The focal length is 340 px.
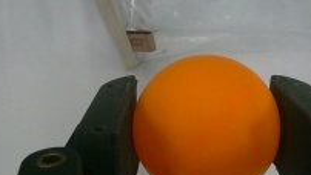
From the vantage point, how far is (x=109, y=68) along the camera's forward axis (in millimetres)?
288

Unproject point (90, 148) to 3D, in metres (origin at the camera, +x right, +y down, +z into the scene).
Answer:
(-0.015, 0.014, 0.077)

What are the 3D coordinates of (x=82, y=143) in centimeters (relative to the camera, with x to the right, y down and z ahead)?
(-1.7, 1.3, 7.7)

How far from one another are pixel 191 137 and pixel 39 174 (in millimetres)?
37

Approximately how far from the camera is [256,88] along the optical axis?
0.093 meters

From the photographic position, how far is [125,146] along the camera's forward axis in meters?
0.084

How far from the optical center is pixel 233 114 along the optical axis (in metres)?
0.087

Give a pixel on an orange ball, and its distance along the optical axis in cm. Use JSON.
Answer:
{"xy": [205, 128], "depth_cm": 8.6}

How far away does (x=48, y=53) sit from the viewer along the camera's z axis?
303mm

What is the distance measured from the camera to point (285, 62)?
25.8cm

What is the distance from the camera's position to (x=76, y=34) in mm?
300

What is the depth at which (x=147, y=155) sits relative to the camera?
93mm

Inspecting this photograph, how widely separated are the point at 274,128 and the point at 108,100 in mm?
47

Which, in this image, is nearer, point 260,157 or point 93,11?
point 260,157

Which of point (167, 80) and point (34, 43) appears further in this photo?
point (34, 43)

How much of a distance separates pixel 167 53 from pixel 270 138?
0.645 ft

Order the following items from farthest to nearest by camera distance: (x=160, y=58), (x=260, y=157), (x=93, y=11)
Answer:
(x=93, y=11)
(x=160, y=58)
(x=260, y=157)

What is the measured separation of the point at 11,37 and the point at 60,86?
0.222ft
